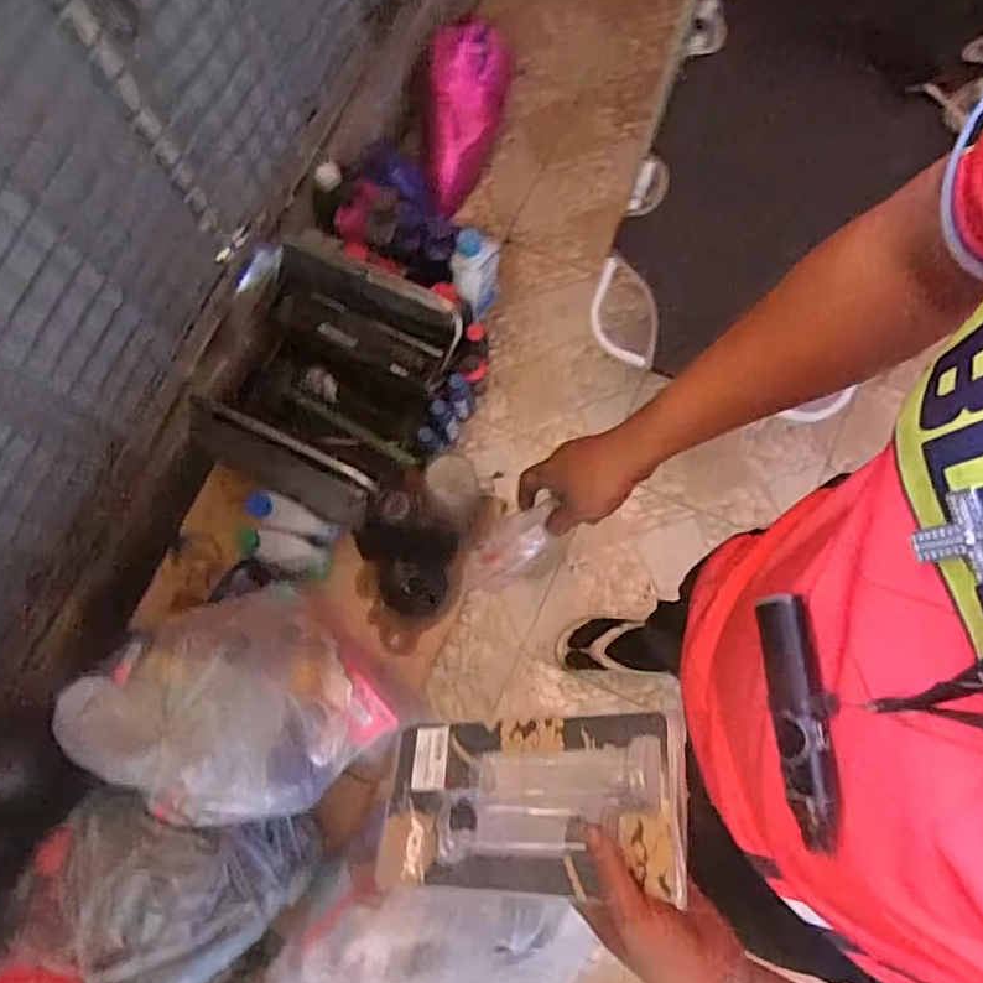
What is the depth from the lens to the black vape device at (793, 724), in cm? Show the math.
Edge pixels: (779, 595), (829, 854)
Real size across the line of sight ≈ 12.5 cm
Size in pixels = √((829 - 779)² + (854 - 595)²) = 264 px
Focal length ≈ 710 px
Depth = focal length · real size / size in pixels = 710 · 12.5 / 264 = 33.6 cm
